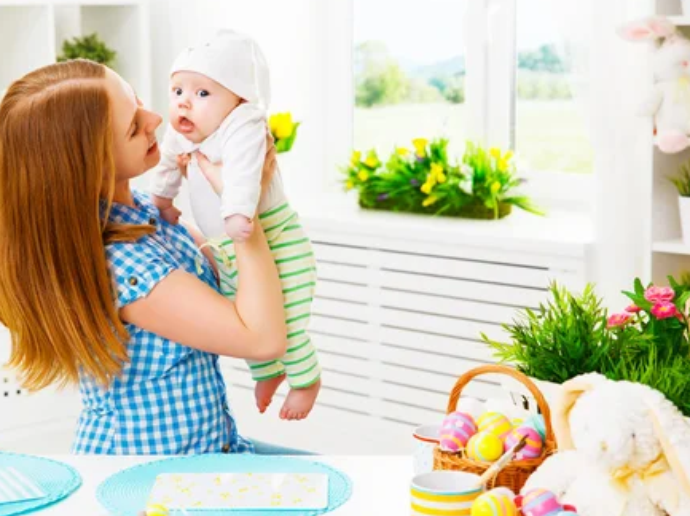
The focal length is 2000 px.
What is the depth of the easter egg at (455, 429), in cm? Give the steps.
Endpoints: (456, 411), (456, 452)
Physical size: about 5.4 cm
Size in the image = 452 - 411 = 41 px
Distance from the camera = focal length * physical size / size in the image = 2000 * 5.4 / 41 = 263.4 cm
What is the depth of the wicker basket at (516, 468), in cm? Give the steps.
Endpoints: (520, 371), (489, 487)
Physical size: about 15.0 cm
Size in the image = sqrt((520 - 489)^2 + (487 - 371)^2) = 120 px
Distance from the camera = focal length * physical size / size in the image = 2000 * 15.0 / 120 = 250.0 cm
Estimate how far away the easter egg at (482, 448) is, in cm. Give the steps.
Endpoints: (465, 449), (504, 449)
Physical size: about 4.9 cm
Size in the image = 504 - 465 = 39 px
Distance from the camera = focal length * physical size / size in the image = 2000 * 4.9 / 39 = 251.3 cm
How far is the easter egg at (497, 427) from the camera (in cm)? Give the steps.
Endpoints: (477, 426), (512, 426)
Physical size: about 4.5 cm
Size in the image = 512 - 477 = 35 px
Distance from the camera = focal length * physical size / size in the image = 2000 * 4.5 / 35 = 257.1 cm
